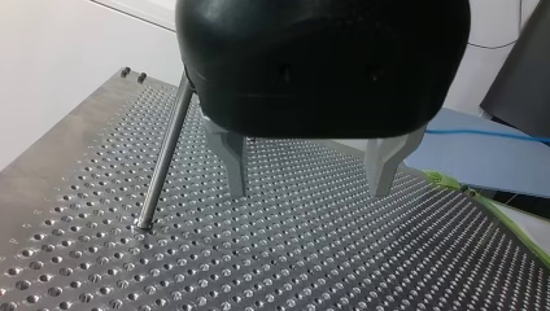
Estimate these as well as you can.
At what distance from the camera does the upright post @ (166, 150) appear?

0.334 m.

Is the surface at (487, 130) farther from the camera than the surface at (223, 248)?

Yes.

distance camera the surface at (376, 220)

0.580 m.

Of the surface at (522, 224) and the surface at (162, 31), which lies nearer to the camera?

The surface at (522, 224).

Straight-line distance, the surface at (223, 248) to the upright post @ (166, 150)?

0.112 m.

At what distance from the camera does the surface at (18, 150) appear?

1.270 m.

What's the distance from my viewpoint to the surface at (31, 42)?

1.127 m.

